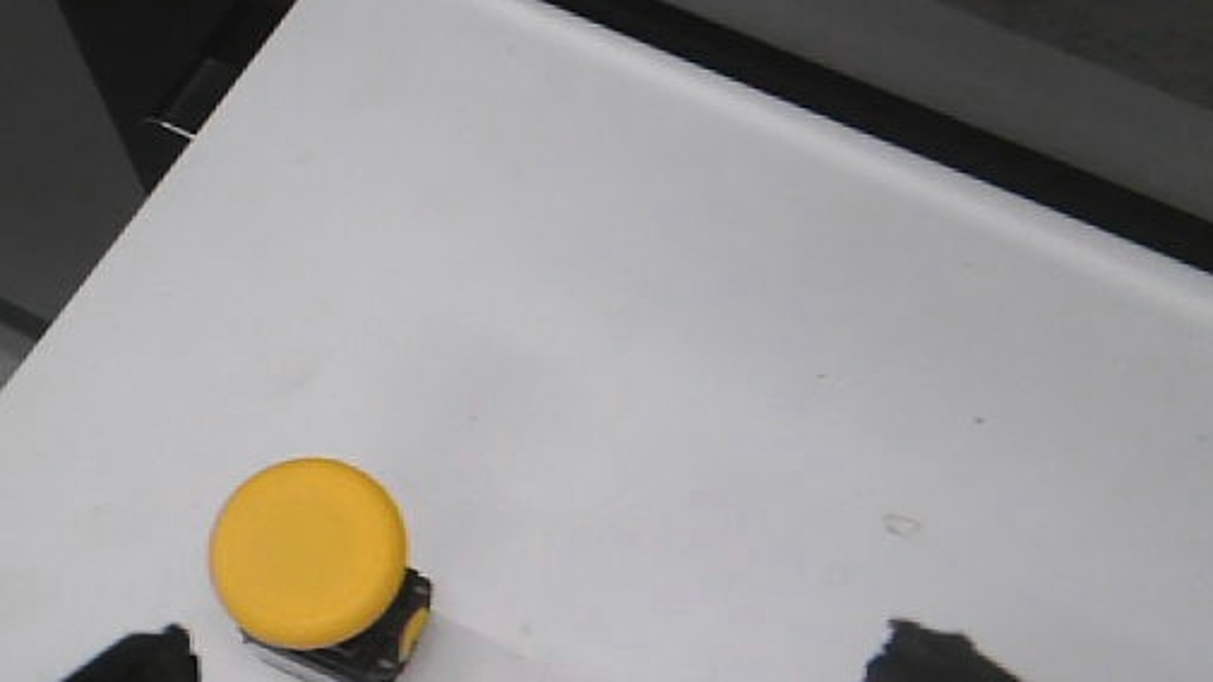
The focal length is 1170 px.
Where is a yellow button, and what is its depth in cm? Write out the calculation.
Pixel: (308, 539)
Edge pixels: (222, 596), (398, 508)
Size in the image = √((398 − 222)² + (596 − 508)²) = 197 px
Physical size ≈ 3.7 cm
Depth = focal length × physical size / size in the image = 1170 × 3.7 / 197 = 22.0 cm
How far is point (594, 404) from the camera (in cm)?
32.6
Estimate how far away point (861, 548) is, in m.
0.311
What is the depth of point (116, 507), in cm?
30.8
